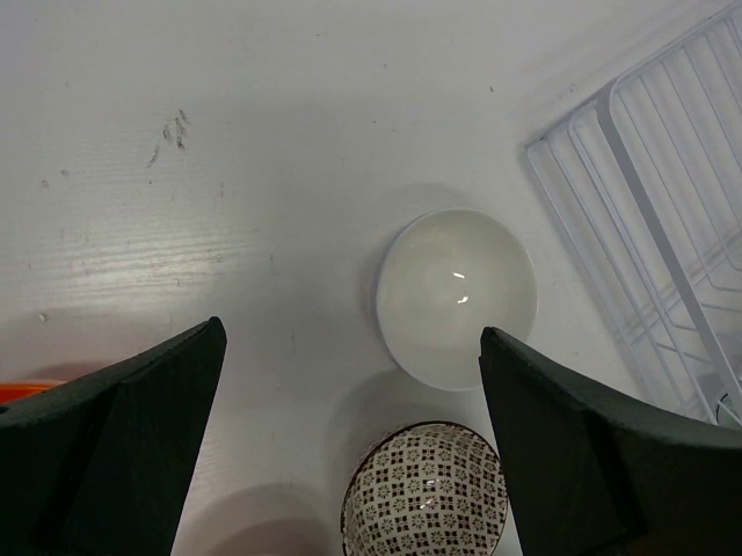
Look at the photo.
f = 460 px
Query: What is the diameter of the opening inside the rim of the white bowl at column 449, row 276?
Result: 108 mm.
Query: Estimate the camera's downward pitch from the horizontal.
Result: 72 degrees.
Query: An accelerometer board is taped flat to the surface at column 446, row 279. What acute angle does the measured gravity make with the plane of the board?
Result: 69 degrees.
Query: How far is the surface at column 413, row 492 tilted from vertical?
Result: 80 degrees.
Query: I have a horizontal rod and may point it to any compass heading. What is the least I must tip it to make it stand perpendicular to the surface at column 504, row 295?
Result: 28 degrees.
